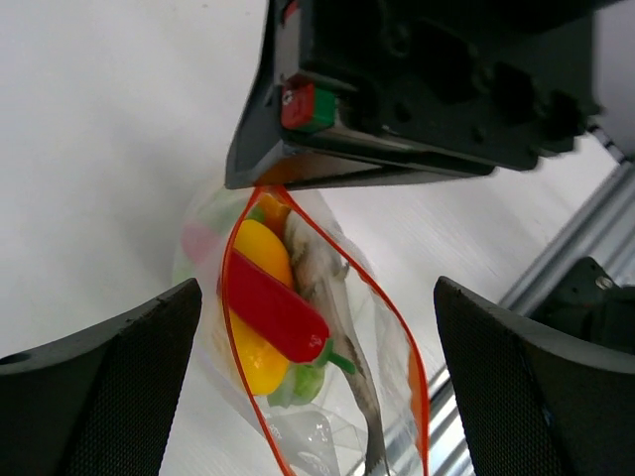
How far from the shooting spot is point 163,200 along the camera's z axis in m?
0.389

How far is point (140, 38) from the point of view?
1.344ft

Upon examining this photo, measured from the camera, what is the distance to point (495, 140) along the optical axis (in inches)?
3.08

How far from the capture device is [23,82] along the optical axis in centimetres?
38.2

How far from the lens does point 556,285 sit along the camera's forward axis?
0.457m

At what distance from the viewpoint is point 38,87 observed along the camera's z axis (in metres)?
0.384

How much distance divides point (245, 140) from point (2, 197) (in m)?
0.359

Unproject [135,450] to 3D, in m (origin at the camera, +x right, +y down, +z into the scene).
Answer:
(-0.047, 0.054, 0.098)

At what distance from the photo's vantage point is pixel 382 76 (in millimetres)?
67

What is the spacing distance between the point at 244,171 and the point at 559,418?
10.6 cm

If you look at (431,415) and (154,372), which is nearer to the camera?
(154,372)

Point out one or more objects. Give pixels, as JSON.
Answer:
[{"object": "zipper", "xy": [382, 298]}, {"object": "zip-top bag", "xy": [387, 338]}]

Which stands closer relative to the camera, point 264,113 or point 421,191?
point 264,113

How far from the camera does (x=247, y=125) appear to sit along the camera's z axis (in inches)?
5.14

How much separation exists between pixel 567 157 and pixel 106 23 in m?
0.566

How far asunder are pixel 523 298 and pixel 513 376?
41.0cm

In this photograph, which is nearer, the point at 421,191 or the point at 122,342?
the point at 122,342

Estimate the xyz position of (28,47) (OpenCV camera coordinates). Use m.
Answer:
(-0.296, -0.197, 0.389)
